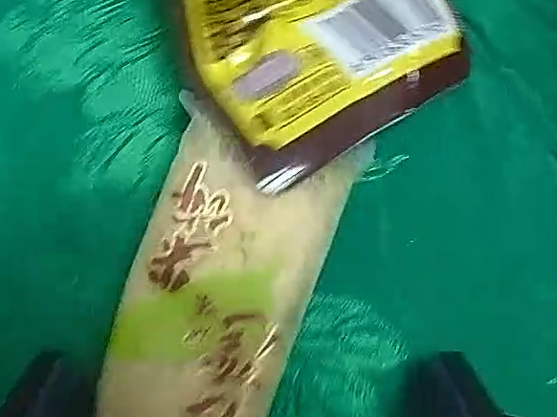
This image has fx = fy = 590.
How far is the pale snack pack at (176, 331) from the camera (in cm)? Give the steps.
True size ≈ 3.4 cm
Edges: (116, 310), (284, 369)
Apparent size = √((284 − 116)² + (369 − 310)²) = 178 px
Distance = focal length × true size / apparent size = 590 × 3.4 / 178 = 11.3 cm
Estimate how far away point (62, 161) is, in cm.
13.2
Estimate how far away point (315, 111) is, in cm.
11.5
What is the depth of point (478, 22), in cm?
14.1
